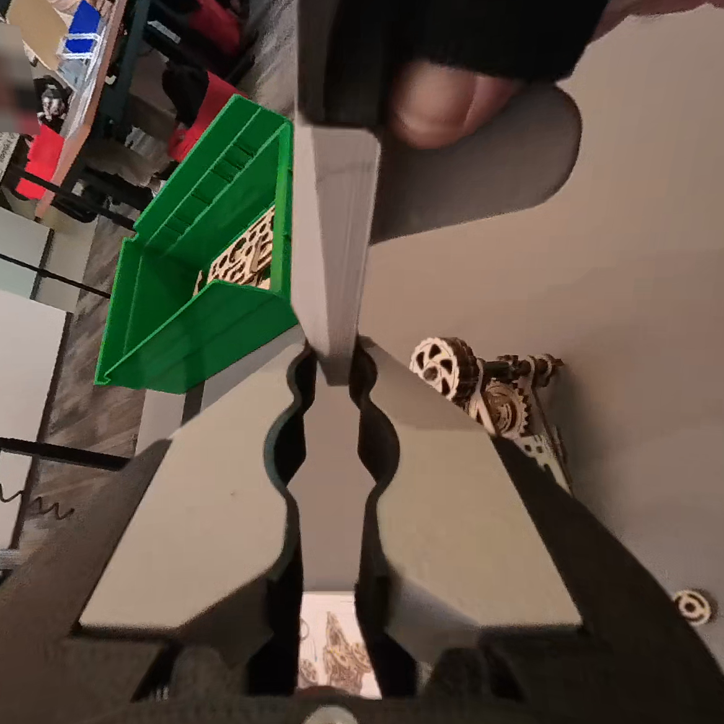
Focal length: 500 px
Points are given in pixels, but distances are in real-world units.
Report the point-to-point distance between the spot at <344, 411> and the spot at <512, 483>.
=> 306 mm
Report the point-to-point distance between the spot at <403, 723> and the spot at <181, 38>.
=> 3641 mm
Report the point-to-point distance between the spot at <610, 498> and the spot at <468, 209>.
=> 182 mm
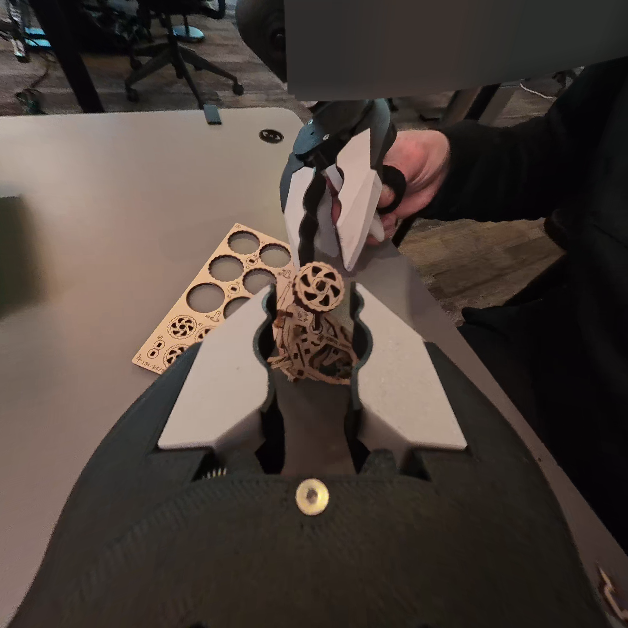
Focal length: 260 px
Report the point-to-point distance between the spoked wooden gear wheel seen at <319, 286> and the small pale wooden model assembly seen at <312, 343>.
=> 37 mm
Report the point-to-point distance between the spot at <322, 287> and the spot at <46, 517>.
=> 207 mm
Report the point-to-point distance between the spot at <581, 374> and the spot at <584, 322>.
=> 45 mm
